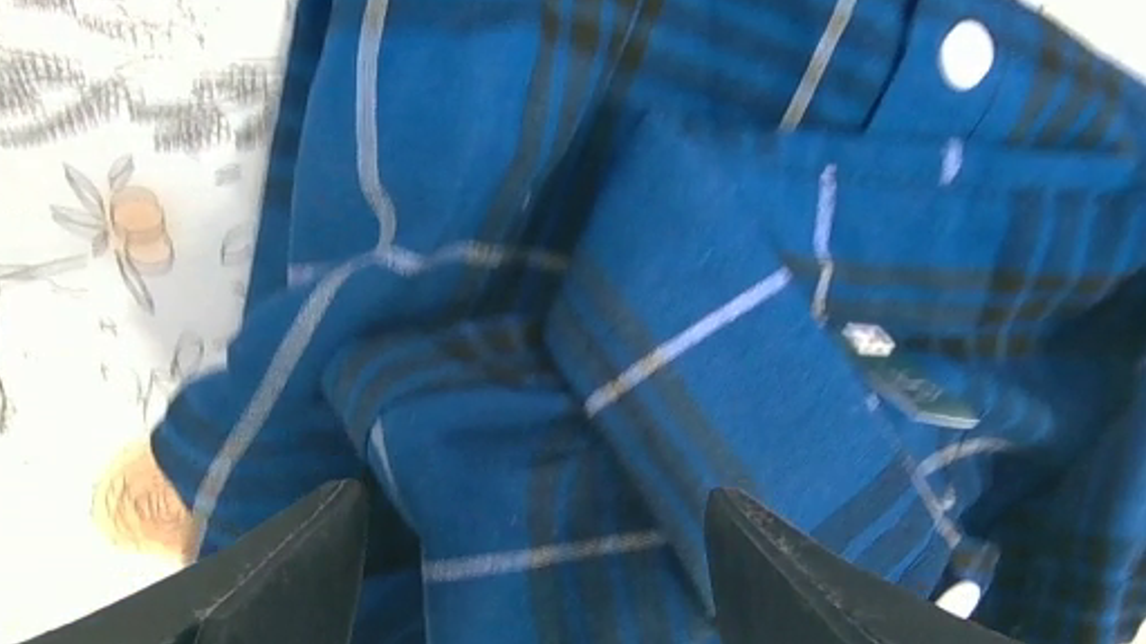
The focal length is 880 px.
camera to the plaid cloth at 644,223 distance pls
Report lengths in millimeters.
Approx. 174 mm
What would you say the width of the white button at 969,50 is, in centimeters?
Approx. 1.3 cm
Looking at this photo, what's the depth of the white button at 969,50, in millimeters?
Approx. 186 mm
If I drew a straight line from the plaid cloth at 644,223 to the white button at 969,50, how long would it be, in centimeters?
Approx. 8.3 cm
